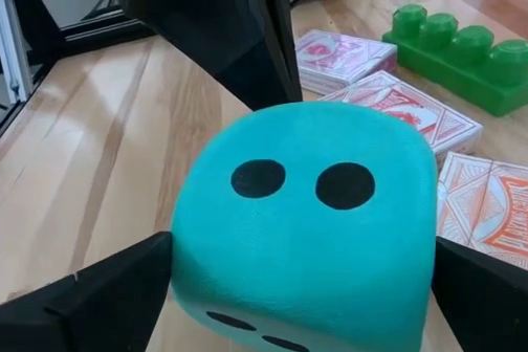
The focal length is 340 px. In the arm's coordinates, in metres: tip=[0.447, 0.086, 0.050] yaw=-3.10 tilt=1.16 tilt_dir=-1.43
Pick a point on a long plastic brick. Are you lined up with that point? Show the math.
Long plastic brick: at (465, 58)
Spot straight below the gripper: (301, 248)
Gap right in the image ≈ 0.120 m
Gap up in the image ≈ 0.166 m
Image right, in the arm's axes = (cos(yaw), sin(yaw)) = (cos(-3.10), sin(-3.10)) = (-0.999, -0.042)
Image up, in the arm's axes = (-sin(yaw), cos(yaw)) = (0.042, -0.999)
Move = gap right × image right + gap up × image up = 0.120 × (-0.999, -0.042) + 0.166 × (0.042, -0.999) = (-0.113, -0.171) m
Target = tip + move = (0.447, 0.086) + (-0.113, -0.171) = (0.334, -0.085) m
Distance to move = √((-0.113)² + (-0.171)²) = 0.205 m
Lined up (within 0.02 m)? 0.205 ≥ 0.02, so no
